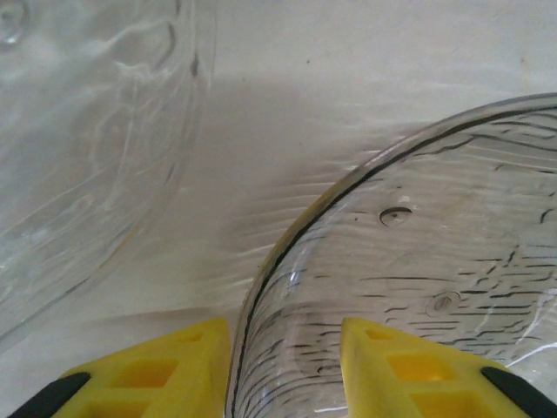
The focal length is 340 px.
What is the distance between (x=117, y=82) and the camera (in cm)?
6.1

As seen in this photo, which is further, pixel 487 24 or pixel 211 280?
pixel 211 280

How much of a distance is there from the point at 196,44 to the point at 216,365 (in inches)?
2.64

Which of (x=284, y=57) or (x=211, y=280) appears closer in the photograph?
(x=284, y=57)

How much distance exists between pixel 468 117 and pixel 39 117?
0.088 metres

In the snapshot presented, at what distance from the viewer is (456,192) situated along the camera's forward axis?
0.296 ft

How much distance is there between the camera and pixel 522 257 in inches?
4.32

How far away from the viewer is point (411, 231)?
9.4 cm

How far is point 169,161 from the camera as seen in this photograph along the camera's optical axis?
0.232 feet

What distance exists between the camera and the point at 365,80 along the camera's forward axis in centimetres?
6.8

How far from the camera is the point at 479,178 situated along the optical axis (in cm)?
8.9

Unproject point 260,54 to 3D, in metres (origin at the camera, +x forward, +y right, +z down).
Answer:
(0.063, -0.003, -0.028)

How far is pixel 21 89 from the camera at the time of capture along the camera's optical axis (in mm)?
58

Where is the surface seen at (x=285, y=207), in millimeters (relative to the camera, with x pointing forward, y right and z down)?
(82, 2, 0)

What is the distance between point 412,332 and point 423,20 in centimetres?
9.8
